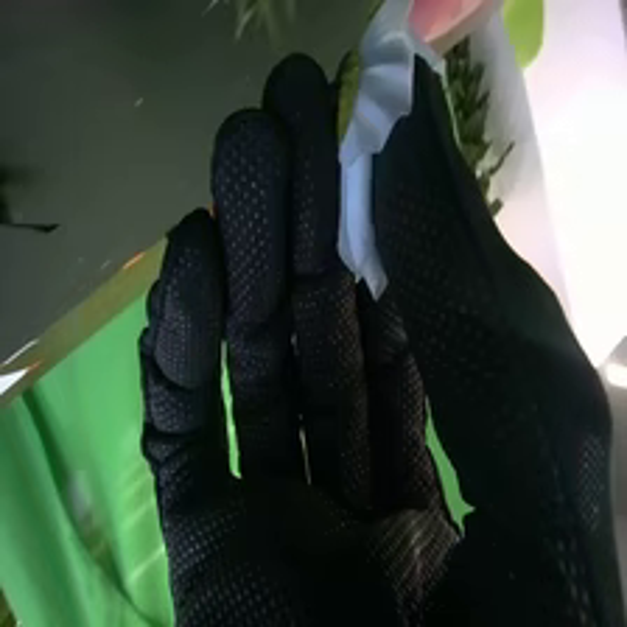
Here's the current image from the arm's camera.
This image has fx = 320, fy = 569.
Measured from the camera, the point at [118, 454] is 117.4cm away.
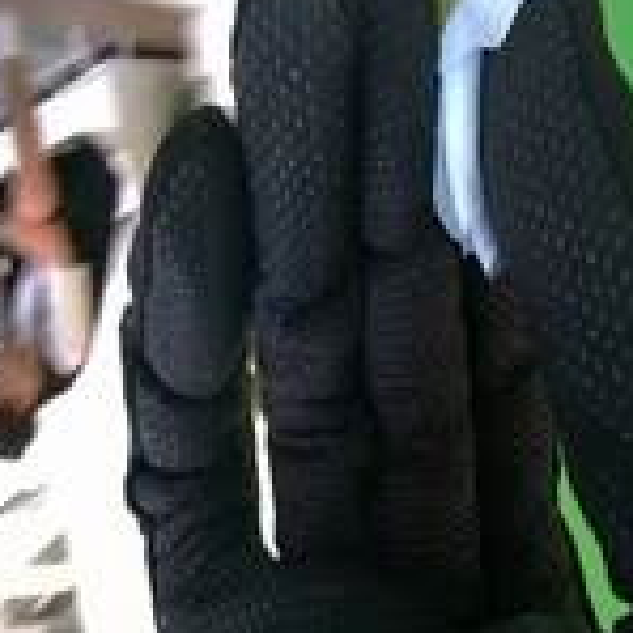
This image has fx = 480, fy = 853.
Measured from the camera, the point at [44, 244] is 186.2cm away.
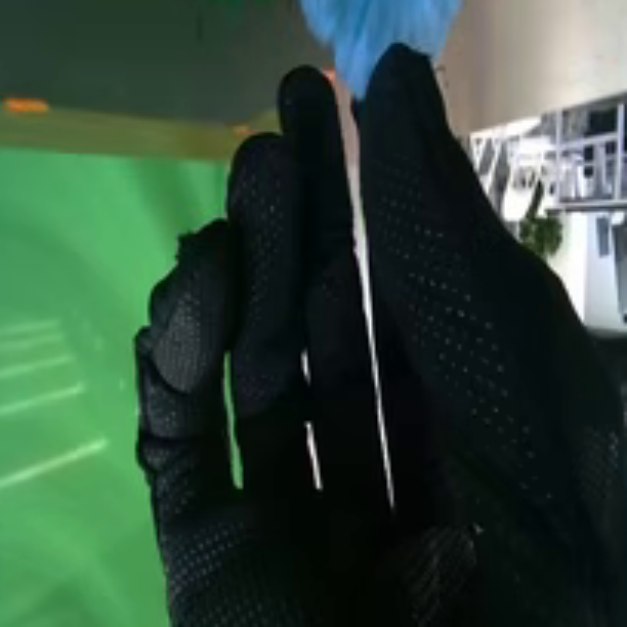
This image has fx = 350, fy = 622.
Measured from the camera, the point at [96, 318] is 108.1cm away.
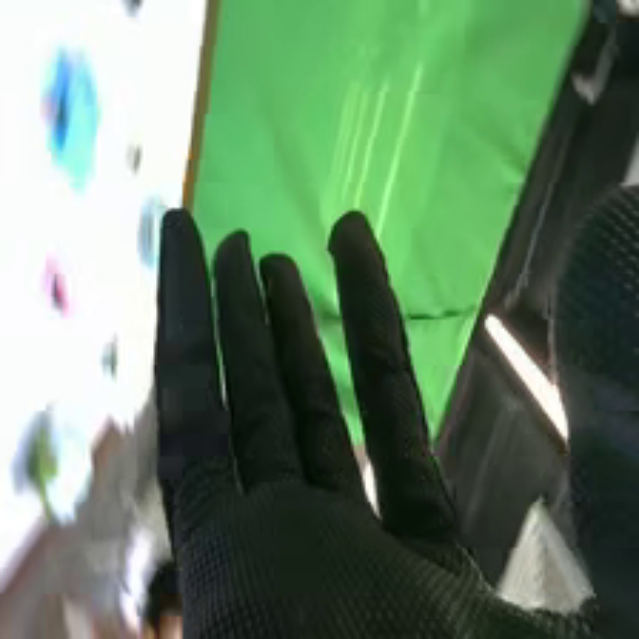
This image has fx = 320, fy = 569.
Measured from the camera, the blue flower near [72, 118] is 18.8cm away.
